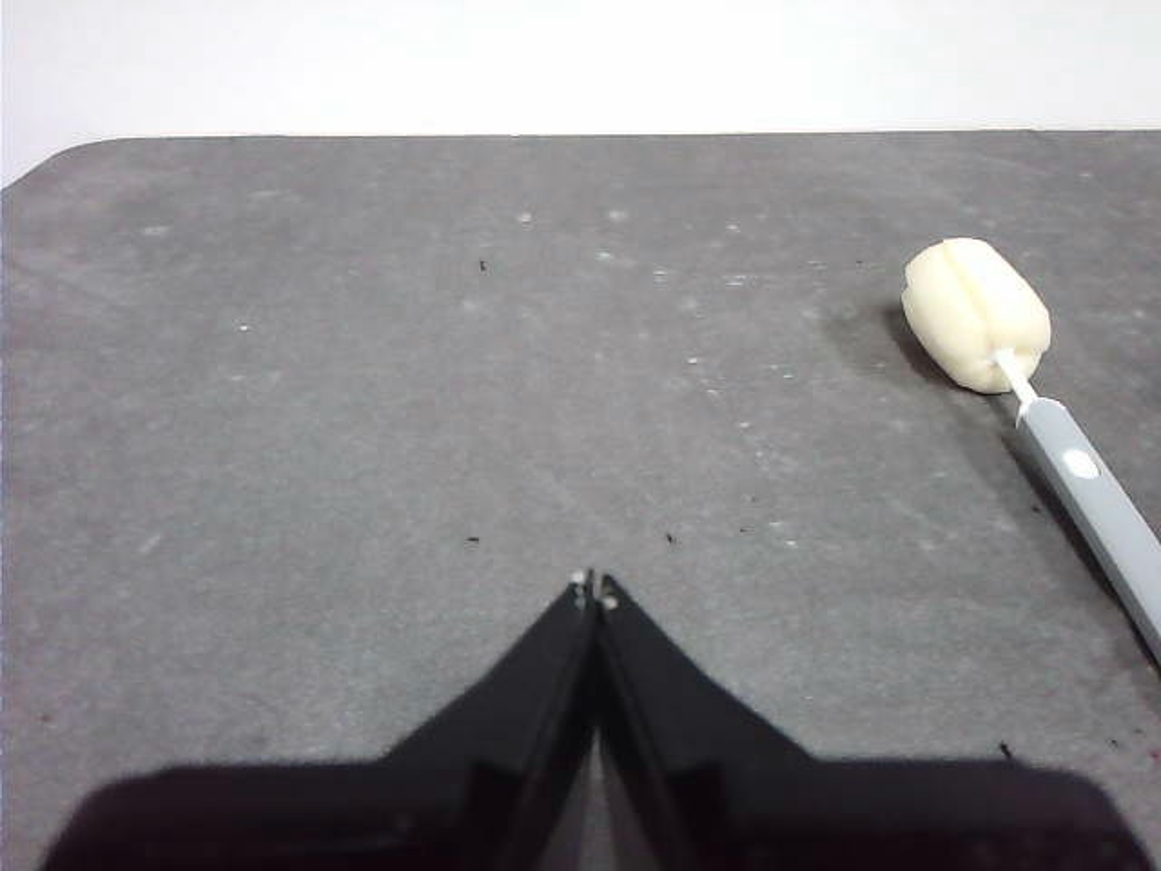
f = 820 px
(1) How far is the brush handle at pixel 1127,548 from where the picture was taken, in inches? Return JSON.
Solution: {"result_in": 11.1}
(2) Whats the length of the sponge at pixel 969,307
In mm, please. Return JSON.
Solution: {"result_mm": 77}
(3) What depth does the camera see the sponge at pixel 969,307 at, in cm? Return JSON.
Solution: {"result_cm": 37.3}
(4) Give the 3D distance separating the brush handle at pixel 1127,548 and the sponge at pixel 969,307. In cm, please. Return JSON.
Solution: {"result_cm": 13.3}
